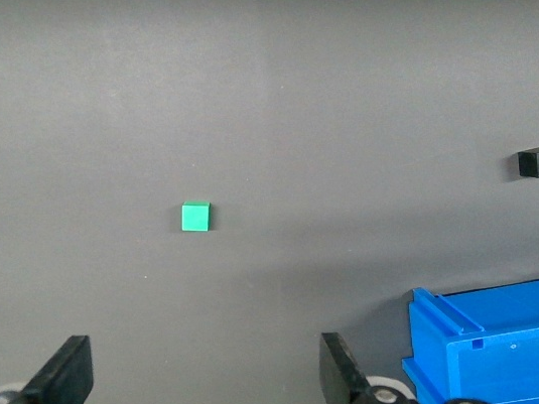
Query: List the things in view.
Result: A green cube, a black block, a blue plastic container and two dark gripper fingers are in view on and above a grey surface.
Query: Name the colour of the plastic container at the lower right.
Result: Bright blue
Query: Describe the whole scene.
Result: A plain grey surface is seen from above, with a small green cube lying on it and a blue plastic container at the lower right. A small black block is partly in view at the right edge, and two dark gripper fingers reach in from the bottom.
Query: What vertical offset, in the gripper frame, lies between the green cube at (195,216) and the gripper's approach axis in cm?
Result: up by 2.3cm
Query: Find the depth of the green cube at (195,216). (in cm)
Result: about 55.2cm
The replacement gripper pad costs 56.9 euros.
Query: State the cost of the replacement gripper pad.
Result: 56.9 euros
